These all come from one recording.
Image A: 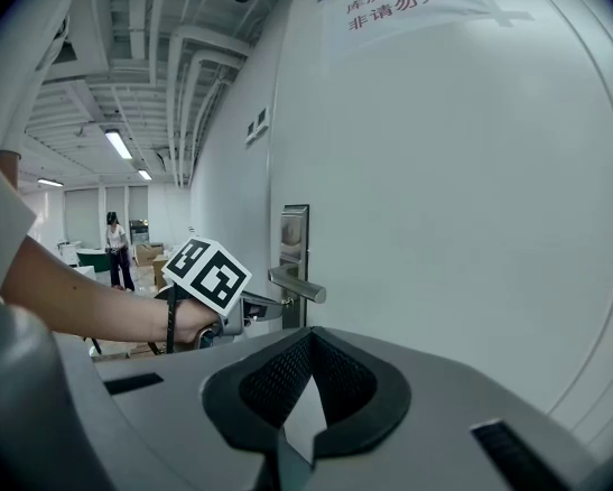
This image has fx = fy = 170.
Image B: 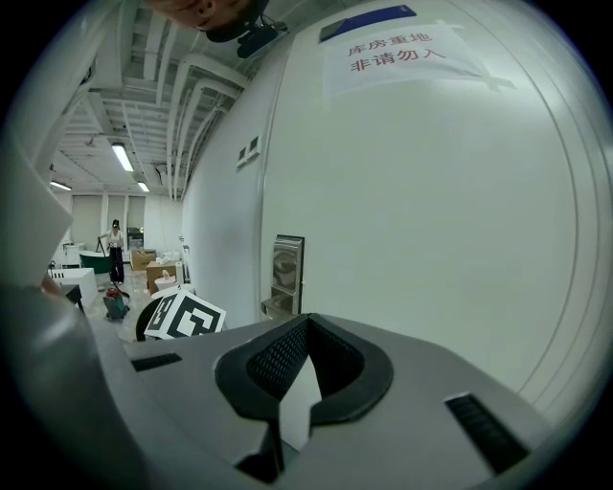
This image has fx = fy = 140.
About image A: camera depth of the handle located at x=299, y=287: 239 mm
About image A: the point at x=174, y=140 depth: 1841 mm
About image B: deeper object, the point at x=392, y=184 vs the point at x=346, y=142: the point at x=346, y=142
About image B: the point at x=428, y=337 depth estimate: 136 mm
